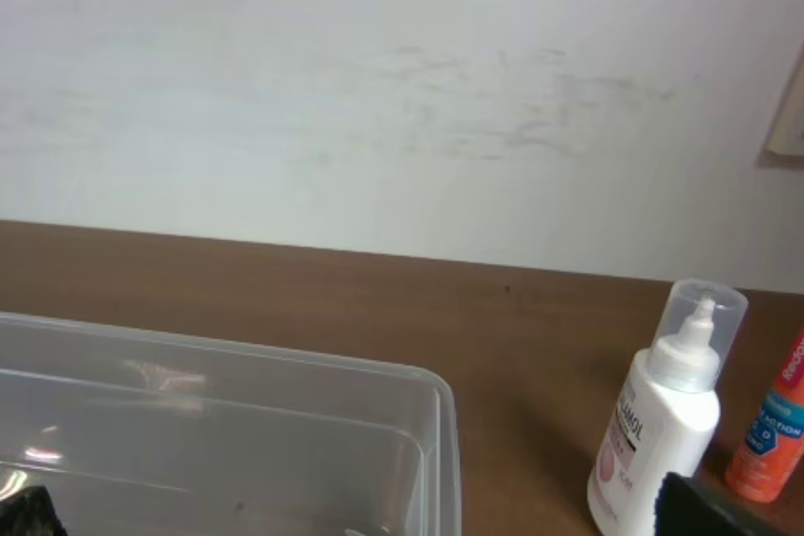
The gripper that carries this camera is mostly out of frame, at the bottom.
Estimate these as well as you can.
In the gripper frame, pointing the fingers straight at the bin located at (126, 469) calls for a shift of 0.117 m left and 0.144 m down.
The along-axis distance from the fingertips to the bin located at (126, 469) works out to 0.181 m.
